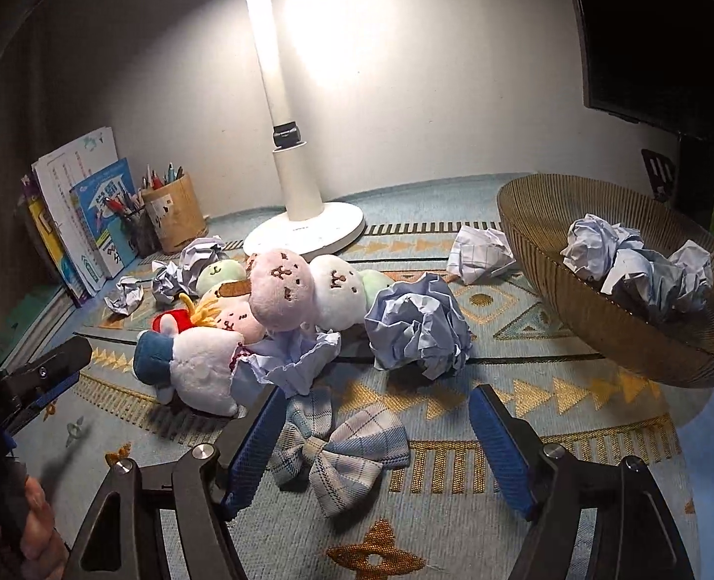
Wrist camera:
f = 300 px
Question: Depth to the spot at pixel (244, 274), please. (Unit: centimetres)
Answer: 27.8 centimetres.

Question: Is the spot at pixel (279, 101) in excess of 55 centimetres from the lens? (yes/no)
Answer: No.

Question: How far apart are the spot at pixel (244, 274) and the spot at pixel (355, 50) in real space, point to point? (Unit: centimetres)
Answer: 32.7 centimetres.

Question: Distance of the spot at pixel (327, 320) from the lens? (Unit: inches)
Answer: 7.2 inches.

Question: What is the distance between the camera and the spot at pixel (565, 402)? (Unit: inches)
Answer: 5.6 inches.

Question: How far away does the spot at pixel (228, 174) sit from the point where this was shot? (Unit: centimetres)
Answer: 46.6 centimetres.

